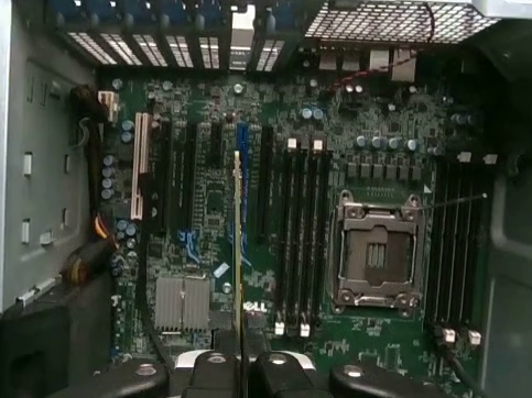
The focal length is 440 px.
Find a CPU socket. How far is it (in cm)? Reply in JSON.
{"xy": [380, 239], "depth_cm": 35.3}
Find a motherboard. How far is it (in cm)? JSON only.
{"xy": [366, 184], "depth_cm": 35.6}
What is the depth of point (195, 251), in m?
0.362
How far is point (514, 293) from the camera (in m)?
0.322
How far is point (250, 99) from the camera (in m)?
0.357
